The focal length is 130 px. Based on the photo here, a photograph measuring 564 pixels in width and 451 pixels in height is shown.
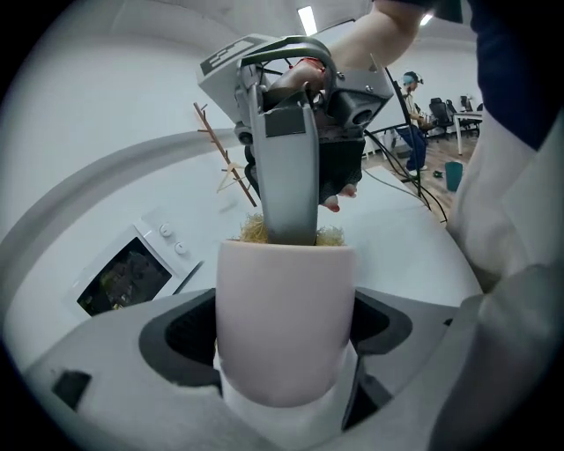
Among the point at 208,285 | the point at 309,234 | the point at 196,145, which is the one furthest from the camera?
the point at 196,145

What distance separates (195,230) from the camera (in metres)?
0.86

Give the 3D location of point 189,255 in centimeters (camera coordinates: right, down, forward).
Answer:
(-31.0, 10.8, 39.3)

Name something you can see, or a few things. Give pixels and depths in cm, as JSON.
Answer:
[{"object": "cup", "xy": [283, 295], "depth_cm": 6.4}]

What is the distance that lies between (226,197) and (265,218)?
122.7cm

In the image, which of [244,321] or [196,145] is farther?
[196,145]

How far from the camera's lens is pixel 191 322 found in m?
0.06

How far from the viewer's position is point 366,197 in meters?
0.30

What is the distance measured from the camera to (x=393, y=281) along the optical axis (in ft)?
0.42

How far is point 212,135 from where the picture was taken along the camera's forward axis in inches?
34.67

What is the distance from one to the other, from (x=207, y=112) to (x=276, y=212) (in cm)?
151.9

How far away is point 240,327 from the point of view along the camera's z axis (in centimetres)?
6.7

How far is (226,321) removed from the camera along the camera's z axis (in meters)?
0.07

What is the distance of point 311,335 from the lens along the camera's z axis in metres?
0.06

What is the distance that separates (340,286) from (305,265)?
0.03m

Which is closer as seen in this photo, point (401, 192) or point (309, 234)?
point (309, 234)

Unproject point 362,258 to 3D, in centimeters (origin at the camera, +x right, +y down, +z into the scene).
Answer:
(12.2, 5.2, 17.8)

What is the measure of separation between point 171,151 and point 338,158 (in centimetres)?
121.1
